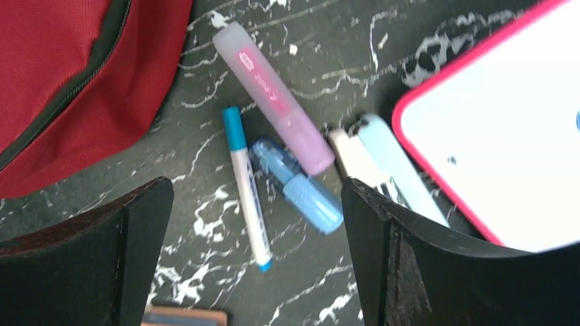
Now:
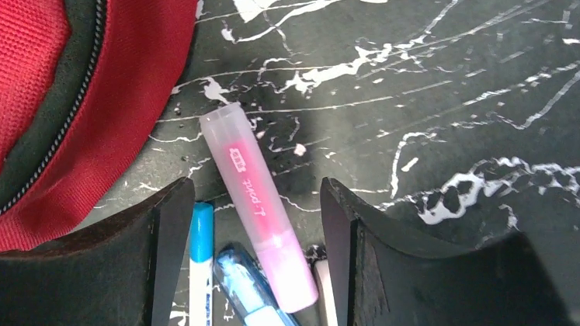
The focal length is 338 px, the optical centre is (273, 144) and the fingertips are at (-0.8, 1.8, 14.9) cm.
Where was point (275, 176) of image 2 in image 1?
[279, 73]
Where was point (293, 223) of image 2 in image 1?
[303, 106]
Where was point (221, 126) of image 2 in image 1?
[229, 39]
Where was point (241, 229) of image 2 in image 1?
[263, 118]
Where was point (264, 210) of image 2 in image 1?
[275, 95]
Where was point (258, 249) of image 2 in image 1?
[278, 127]
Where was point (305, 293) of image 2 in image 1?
[323, 156]
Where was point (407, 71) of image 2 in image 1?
out of view
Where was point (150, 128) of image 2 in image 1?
[178, 58]
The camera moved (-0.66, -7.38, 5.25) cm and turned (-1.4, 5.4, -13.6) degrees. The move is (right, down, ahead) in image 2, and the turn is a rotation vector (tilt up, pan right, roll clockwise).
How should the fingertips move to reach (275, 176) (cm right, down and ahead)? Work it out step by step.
Same point in image 1: (279, 73)
Lens distortion: small
Without the rotation = (279, 73) rotated by (1.4, -5.4, 13.6) degrees = (265, 64)
Parallax in y = 64 - 176 = -112 px
Pixels from centre = 64 - 144 = -80 px
Depth = (focal length * move down - pixels from centre * move ahead) / parallax = (338 * (-7.38) - (-80) * 5.25) / (-112) = (-2494.44 - (-420)) / (-112) = -2074.44 / (-112) = 18.5 cm
Right of the camera = (x - centre x) * depth / focal length = (275 - 273) * 18.5 / 338 = 0.1 cm
Down from the camera = (y - centre y) * depth / focal length = (176 - 144) * 18.5 / 338 = 1.8 cm
Offset = (right, down, depth) - fingertips = (0.1, 1.8, 18.5) - (-0.8, 1.8, 14.9) = (0.9, 0.0, 3.6) cm
If I closed now, would that point be between the fingertips? no
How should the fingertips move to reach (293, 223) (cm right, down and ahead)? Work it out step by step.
Same point in image 1: (303, 106)
Lens distortion: small
Without the rotation = (303, 106) rotated by (1.4, -5.4, 13.6) degrees = (280, 102)
Parallax in y = 102 - 223 = -121 px
Pixels from centre = 102 - 144 = -42 px
Depth = (focal length * move down - pixels from centre * move ahead) / parallax = (338 * (-7.38) - (-42) * 5.25) / (-121) = (-2494.44 - (-220.5)) / (-121) = -2273.94 / (-121) = 18.8 cm
Right of the camera = (x - centre x) * depth / focal length = (293 - 273) * 18.8 / 338 = 1.1 cm
Down from the camera = (y - centre y) * depth / focal length = (223 - 144) * 18.8 / 338 = 4.4 cm
Offset = (right, down, depth) - fingertips = (1.1, 4.4, 18.8) - (-0.8, 1.8, 14.9) = (1.9, 2.6, 3.9) cm
If I closed now, would that point be between the fingertips? no
